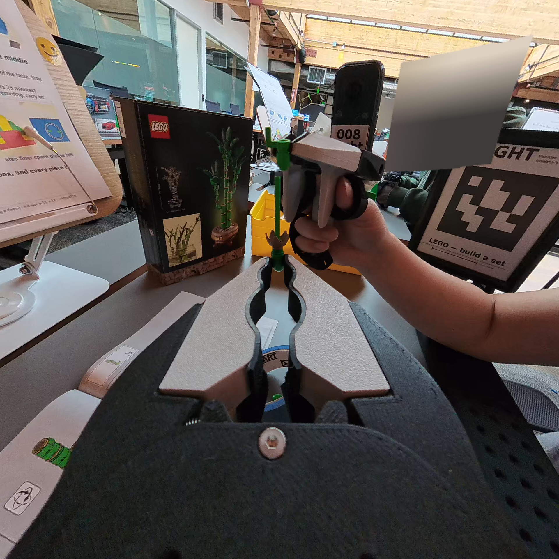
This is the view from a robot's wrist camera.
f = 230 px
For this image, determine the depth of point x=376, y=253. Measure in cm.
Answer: 25.7 cm
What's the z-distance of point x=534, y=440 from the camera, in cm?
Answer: 26.5 cm
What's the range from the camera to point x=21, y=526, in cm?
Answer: 16.8 cm
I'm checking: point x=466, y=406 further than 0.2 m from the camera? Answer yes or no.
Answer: yes
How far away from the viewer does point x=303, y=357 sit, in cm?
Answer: 7.3 cm
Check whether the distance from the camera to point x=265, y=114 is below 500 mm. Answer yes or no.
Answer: no
